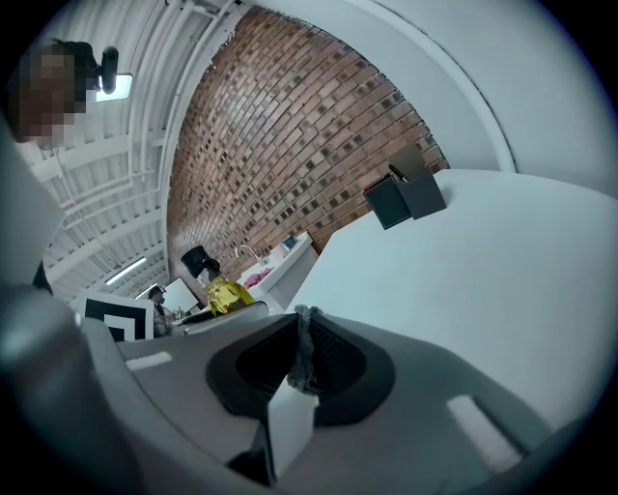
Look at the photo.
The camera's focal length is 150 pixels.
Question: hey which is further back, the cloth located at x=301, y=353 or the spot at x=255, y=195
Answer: the spot at x=255, y=195

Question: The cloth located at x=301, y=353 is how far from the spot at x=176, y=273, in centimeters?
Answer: 510.6 centimeters

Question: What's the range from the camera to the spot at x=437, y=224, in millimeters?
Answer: 220 millimeters

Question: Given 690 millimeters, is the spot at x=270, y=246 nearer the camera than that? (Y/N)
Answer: N

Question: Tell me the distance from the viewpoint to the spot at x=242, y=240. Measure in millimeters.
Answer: 1229 millimeters

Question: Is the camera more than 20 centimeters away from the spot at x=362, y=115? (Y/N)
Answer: Y

